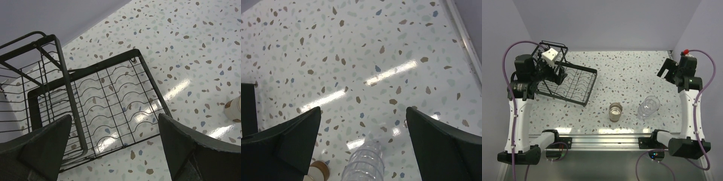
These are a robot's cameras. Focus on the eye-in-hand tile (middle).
> How much lateral travel brings the tool tip in line with the table border strip at column 463, row 30 in centimetres? Round it. Say it as you would aloud.
Twenty-five centimetres to the right.
> Is the gripper going to be short of the table border strip at column 463, row 30 even after moving 17 centimetres in the direction it points? Write 1 for yes and 0 for no.
1
